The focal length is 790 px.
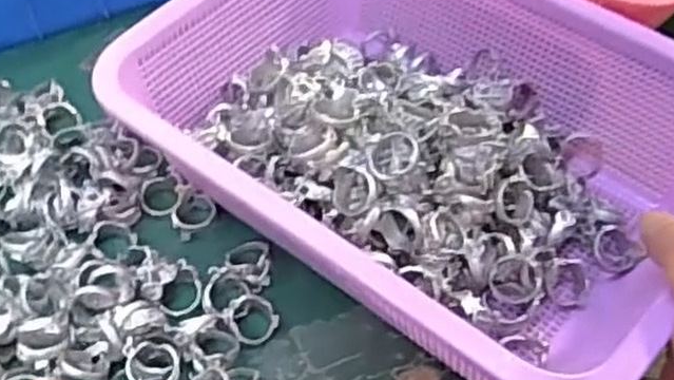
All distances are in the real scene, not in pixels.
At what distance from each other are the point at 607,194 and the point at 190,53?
250 millimetres

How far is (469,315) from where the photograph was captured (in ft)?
1.23

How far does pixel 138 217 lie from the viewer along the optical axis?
0.44 metres

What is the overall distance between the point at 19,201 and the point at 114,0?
17.5 cm

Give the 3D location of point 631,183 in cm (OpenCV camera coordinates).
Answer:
(16.6, -0.3, 45.7)

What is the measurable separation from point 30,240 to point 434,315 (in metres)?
0.22

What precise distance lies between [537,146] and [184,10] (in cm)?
21.0

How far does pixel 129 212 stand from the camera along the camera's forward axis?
17.30 inches

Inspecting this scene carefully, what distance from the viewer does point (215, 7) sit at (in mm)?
457

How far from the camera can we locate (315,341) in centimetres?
39.8

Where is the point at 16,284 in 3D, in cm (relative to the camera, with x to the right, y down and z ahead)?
(-16.5, 4.9, 39.9)

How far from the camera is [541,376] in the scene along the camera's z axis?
0.30 m

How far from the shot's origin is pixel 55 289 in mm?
406

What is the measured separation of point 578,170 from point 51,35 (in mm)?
353

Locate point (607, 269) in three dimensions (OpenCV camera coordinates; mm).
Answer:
(144, 43, 427)

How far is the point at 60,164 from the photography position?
0.46m

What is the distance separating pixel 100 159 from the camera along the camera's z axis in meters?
0.45
